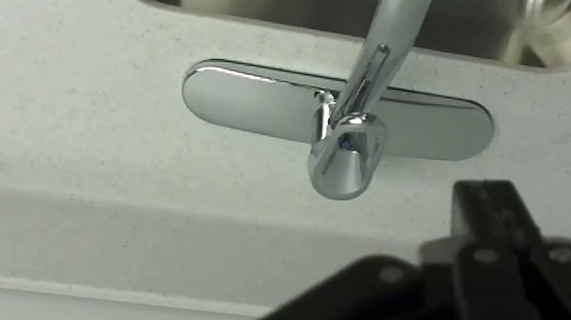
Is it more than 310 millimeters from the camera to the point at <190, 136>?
yes

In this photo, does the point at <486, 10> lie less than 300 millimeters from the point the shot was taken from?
no

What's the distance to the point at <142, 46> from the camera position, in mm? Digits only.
540

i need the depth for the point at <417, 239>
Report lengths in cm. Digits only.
64.9

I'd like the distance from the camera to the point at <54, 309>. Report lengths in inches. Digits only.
22.3

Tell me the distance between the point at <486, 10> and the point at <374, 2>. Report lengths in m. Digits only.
0.108

